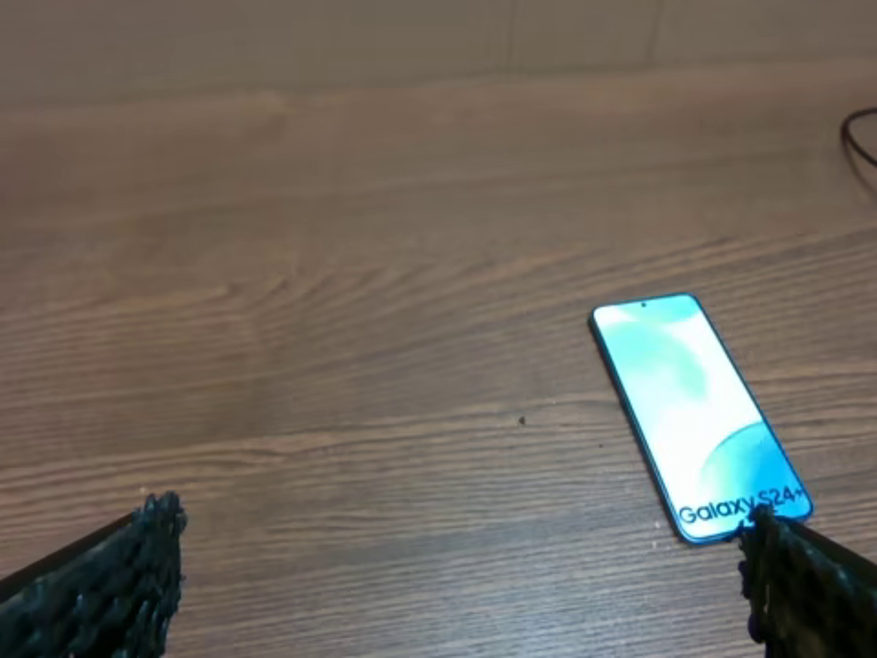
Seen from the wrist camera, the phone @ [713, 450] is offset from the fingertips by 14 cm to the right.
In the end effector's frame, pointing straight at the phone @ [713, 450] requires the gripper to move down.
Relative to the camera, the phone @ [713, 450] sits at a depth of 33 cm.
